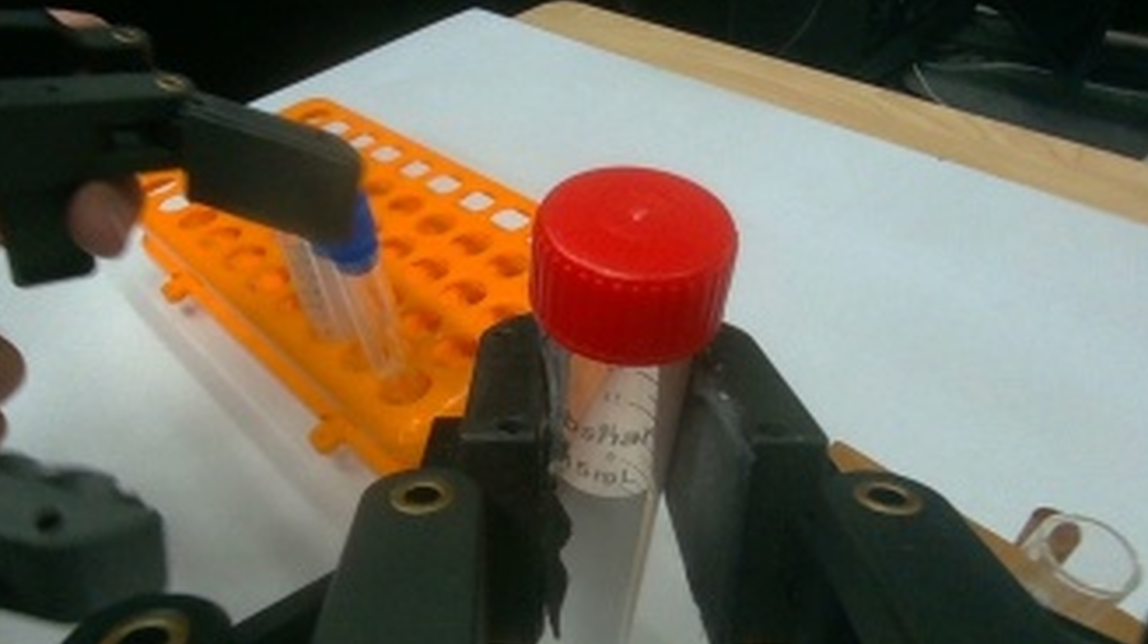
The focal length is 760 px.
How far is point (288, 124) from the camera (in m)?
0.172
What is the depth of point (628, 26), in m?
0.626
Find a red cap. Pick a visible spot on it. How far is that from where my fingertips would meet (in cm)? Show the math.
Where the fingertips would meet: pixel (594, 383), depth ≈ 11.2 cm
Red cap: pixel (635, 229), depth ≈ 6.4 cm
Forward = object depth − fingertip depth = 6.4 − 11.2 = -4.8 cm
Right of the fingertips ≈ 0.0 cm
Down from the fingertips ≈ -1.6 cm
Straight-line distance = √(forward² + right² + down²) = √((-4.8)² + 0.0² + (-1.6)²) = 5.1 cm
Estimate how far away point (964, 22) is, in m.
1.860
